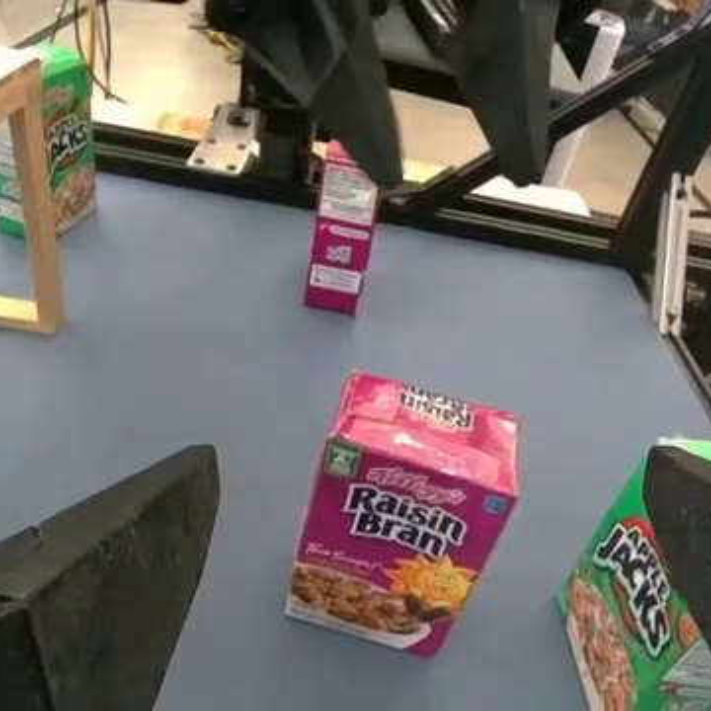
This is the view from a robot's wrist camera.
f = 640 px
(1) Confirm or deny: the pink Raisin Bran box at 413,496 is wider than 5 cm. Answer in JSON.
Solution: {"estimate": true}
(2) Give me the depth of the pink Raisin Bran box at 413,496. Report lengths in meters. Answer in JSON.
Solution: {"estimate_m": 0.230}
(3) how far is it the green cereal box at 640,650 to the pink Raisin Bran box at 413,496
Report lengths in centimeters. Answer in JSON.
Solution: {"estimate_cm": 11.9}
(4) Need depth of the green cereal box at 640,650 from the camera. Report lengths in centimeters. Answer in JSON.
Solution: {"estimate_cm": 25.7}
